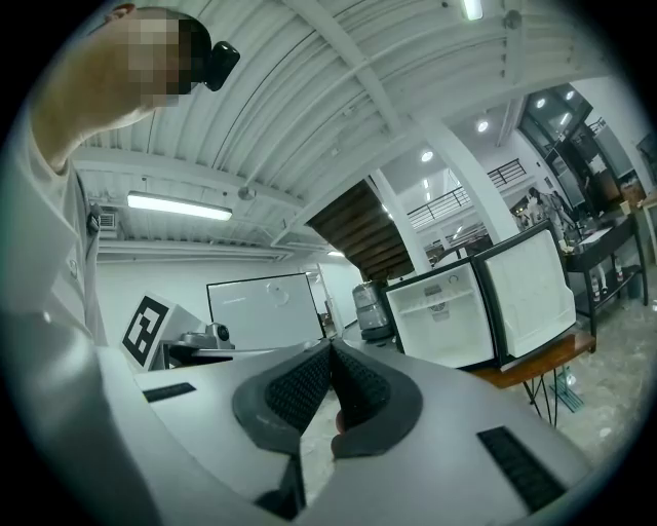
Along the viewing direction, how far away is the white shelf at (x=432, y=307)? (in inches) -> 28.8 inches
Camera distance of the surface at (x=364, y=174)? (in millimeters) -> 1875 millimeters
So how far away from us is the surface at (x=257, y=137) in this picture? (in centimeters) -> 120.4 centimeters
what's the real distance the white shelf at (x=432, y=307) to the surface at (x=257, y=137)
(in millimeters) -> 2024 millimeters
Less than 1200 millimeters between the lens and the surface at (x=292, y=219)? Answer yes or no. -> no
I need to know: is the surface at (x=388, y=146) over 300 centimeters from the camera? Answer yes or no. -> no
